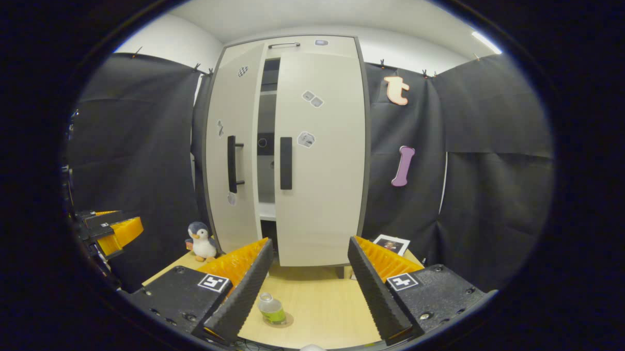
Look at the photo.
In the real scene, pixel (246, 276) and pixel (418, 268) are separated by 11.0 cm, point to point.
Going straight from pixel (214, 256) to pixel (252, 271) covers 65.3 cm.
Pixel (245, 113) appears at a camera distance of 33.3 cm.
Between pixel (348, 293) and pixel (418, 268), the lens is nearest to pixel (418, 268).
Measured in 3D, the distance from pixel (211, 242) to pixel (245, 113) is 56.7 cm.
